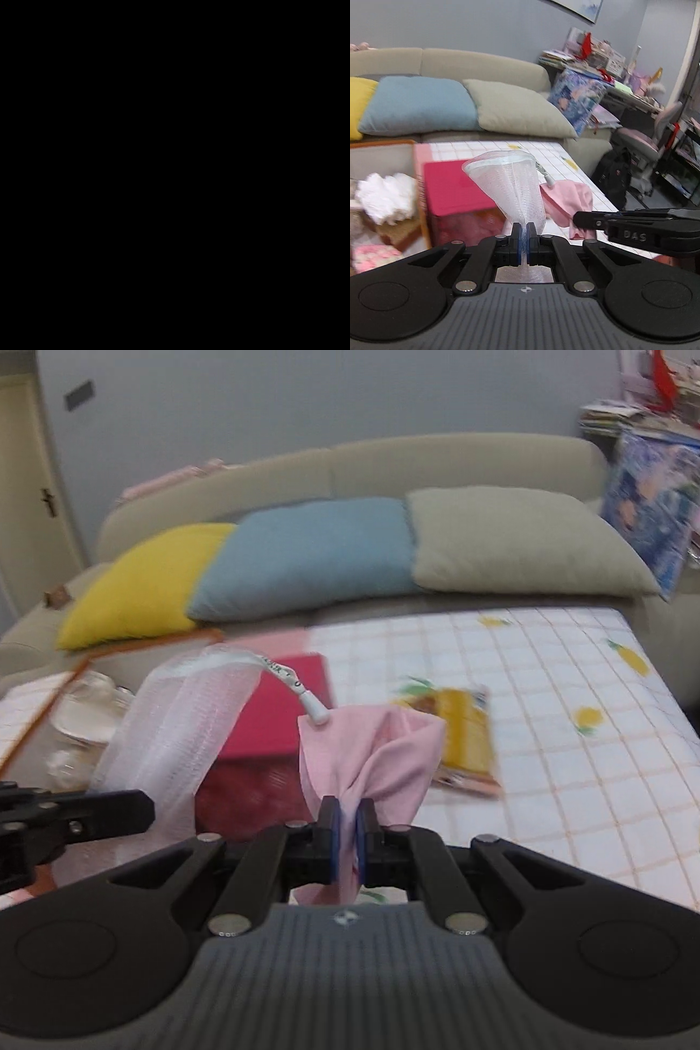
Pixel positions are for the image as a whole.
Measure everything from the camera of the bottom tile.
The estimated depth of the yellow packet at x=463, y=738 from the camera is 0.342 m.
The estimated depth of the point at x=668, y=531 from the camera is 0.552 m.
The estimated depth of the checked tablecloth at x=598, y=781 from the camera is 0.318 m.
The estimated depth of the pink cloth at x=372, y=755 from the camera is 0.161 m.
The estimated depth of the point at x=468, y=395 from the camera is 1.070 m.
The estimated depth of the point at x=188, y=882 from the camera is 0.066 m.
